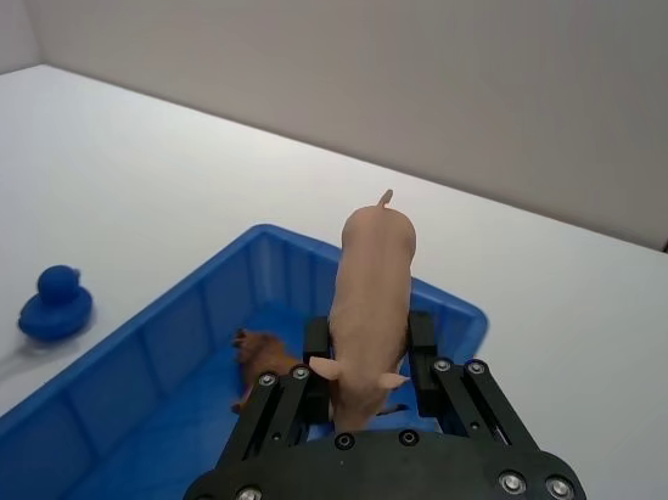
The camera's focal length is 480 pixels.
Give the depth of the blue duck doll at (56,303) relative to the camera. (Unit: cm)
approx. 34.2 centimeters
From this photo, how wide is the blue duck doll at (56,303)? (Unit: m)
approx. 0.043 meters
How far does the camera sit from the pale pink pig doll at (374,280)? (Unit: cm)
approx. 16.8 centimeters
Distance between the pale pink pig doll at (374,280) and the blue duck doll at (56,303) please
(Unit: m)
approx. 0.285 meters
